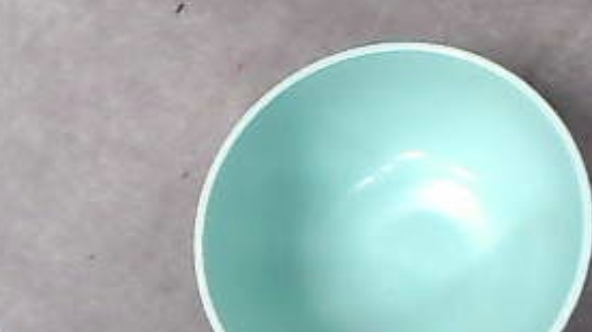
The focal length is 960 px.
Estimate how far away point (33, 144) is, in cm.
41.4
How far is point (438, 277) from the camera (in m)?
0.33
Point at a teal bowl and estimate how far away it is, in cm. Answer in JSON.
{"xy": [395, 221], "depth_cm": 34.0}
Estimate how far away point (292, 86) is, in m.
0.31
